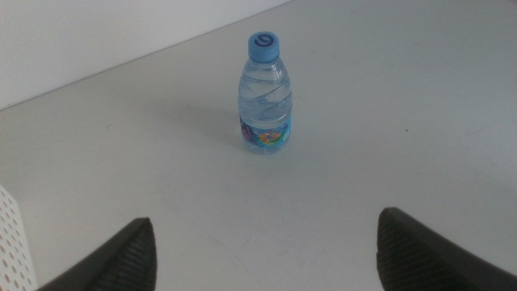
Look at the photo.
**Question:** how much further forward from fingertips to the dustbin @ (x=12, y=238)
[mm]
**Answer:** 232

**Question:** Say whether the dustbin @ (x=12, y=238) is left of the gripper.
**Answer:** Yes

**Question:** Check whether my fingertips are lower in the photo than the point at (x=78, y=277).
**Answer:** No

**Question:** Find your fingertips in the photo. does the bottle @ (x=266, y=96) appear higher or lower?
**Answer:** Higher

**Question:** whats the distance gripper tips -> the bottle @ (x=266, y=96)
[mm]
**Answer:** 297

